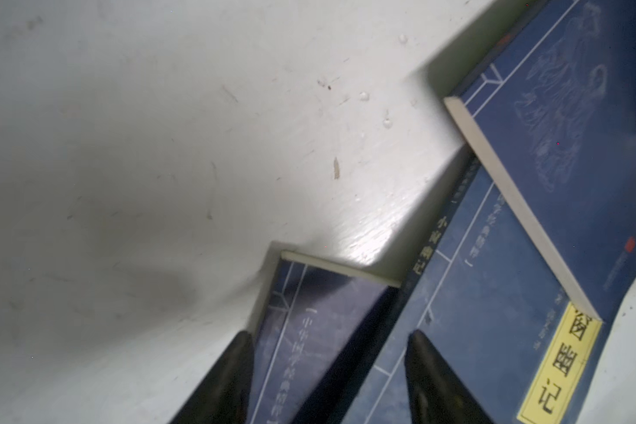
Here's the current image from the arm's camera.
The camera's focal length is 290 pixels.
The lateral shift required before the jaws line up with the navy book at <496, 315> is 0.076 meters to the right.
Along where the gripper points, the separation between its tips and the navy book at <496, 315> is 0.030 meters.
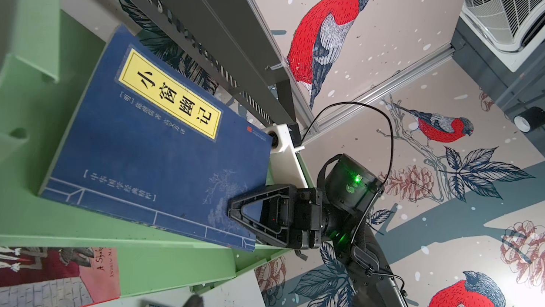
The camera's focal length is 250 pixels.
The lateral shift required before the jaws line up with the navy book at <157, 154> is 0.094 meters to the left.
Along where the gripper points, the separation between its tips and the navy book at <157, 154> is 0.117 meters.
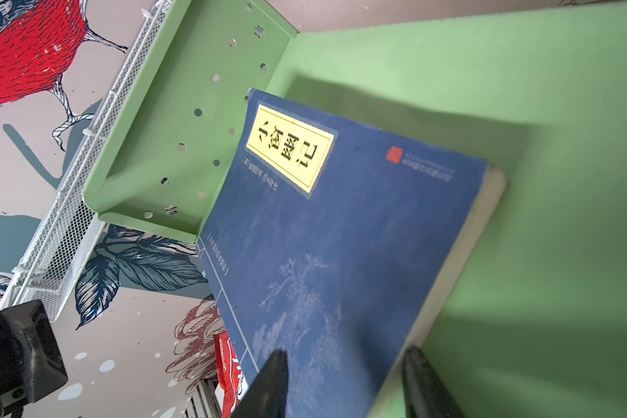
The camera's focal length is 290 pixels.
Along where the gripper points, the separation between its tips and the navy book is 0.046 meters.
